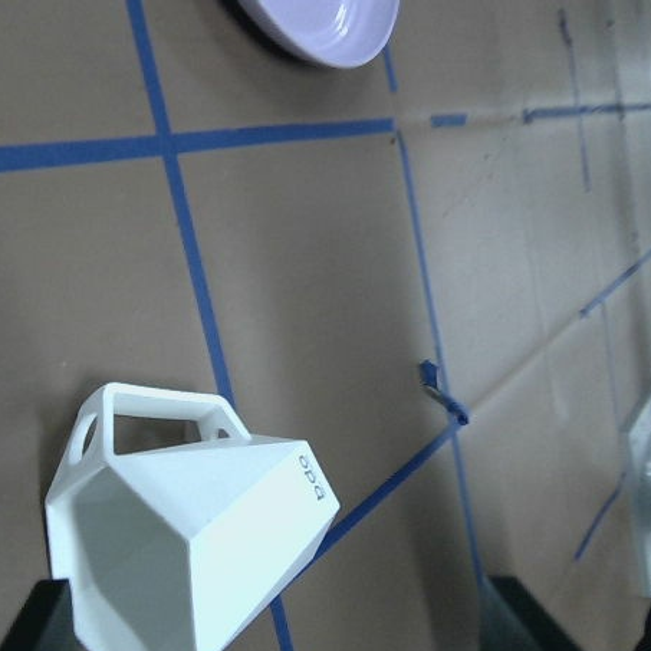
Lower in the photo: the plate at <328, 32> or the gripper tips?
The gripper tips.
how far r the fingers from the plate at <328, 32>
36.3 cm.
